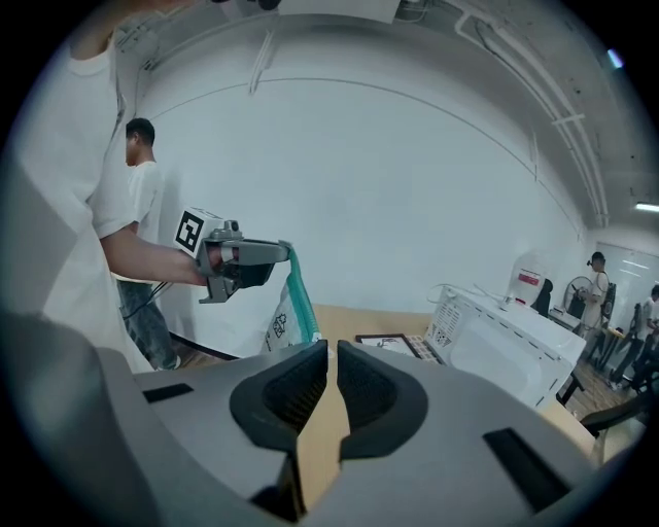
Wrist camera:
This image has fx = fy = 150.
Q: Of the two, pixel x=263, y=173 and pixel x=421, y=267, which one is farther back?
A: Pixel x=421, y=267 is more distant.
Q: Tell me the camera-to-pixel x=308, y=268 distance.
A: Maybe 89.8 centimetres.
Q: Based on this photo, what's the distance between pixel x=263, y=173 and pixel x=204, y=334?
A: Approximately 131.9 centimetres.
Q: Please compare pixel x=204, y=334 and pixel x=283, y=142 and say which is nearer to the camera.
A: Pixel x=283, y=142, it seems.
